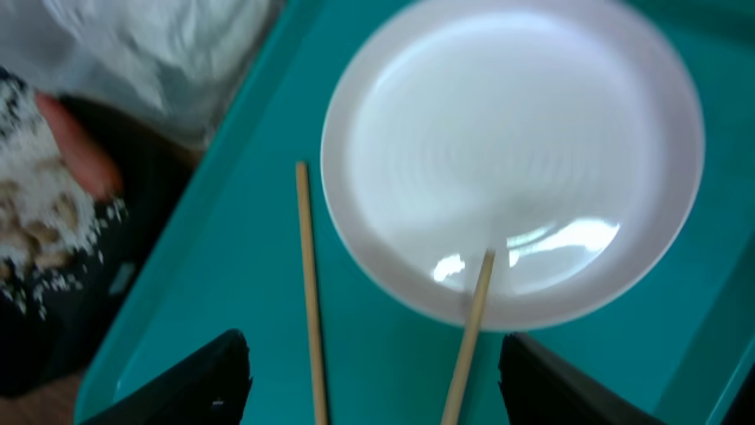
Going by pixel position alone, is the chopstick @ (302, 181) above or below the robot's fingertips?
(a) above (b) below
a
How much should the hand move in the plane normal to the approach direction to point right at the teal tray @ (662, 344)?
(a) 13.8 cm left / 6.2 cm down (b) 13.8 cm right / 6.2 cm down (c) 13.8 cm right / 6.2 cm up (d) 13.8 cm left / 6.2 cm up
b
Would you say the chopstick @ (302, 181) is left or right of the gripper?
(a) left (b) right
a
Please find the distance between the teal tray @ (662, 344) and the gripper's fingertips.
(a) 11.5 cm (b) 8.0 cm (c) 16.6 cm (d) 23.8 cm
c
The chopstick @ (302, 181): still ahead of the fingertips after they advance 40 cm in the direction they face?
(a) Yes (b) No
b
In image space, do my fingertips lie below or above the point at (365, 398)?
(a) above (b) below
a
